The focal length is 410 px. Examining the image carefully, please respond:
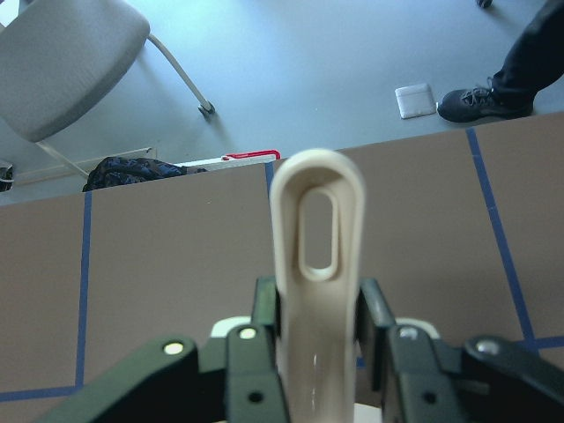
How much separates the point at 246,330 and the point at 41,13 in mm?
1305

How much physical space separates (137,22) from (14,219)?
2.327 feet

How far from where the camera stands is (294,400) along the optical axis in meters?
0.17

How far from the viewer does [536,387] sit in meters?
0.09

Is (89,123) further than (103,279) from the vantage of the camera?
Yes

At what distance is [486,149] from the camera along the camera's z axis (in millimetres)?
461

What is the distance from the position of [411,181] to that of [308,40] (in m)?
1.17

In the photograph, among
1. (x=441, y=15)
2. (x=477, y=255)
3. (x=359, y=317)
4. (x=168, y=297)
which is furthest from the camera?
(x=441, y=15)

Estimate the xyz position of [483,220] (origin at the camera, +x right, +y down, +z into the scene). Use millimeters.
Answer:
(211, 11, 435)

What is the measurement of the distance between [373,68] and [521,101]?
473 millimetres

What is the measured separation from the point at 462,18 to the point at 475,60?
0.589 ft

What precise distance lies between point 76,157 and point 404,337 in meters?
1.62

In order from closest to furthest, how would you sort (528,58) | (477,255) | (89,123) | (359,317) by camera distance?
(359,317)
(477,255)
(528,58)
(89,123)

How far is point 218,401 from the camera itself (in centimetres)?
10.8

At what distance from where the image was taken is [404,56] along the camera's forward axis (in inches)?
54.73

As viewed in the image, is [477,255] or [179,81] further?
[179,81]

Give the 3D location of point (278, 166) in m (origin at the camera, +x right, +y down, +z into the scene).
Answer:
(-0.010, -0.054, 0.496)

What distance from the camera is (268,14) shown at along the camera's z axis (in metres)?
1.55

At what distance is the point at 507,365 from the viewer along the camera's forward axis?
3.78 inches

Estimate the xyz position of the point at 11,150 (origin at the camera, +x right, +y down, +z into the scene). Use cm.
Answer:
(-107.9, -23.7, 159.4)

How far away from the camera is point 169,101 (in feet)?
4.94

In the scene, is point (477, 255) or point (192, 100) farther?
point (192, 100)

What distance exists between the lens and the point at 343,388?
0.515 ft
